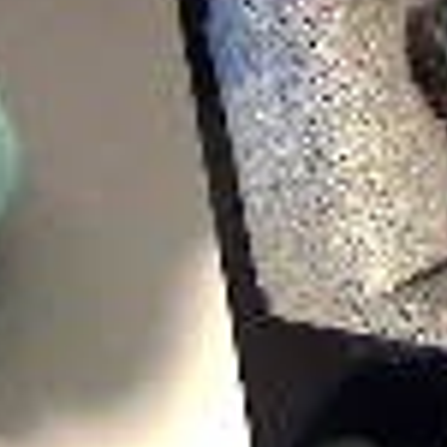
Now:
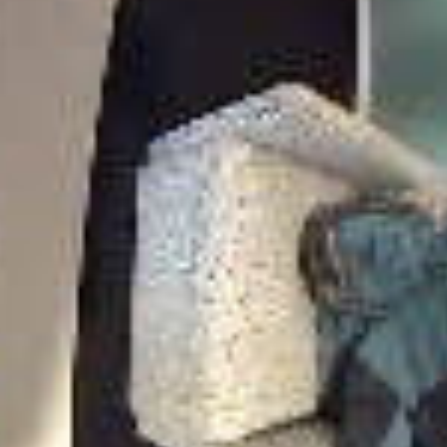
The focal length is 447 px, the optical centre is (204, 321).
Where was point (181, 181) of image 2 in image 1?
[260, 9]
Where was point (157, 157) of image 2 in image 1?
[222, 1]
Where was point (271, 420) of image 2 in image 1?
[430, 258]
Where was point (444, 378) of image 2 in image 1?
out of view
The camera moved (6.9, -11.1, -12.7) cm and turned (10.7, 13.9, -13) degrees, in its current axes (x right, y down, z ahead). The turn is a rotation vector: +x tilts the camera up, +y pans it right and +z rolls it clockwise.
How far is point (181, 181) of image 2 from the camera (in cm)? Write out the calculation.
In image 1: (260, 9)
Lens distortion: too large to triangulate
Depth by eye ≈ 103.2 cm
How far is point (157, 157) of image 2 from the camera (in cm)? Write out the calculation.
In image 1: (222, 1)
Lens distortion: too large to triangulate
Depth by eye ≈ 113.0 cm
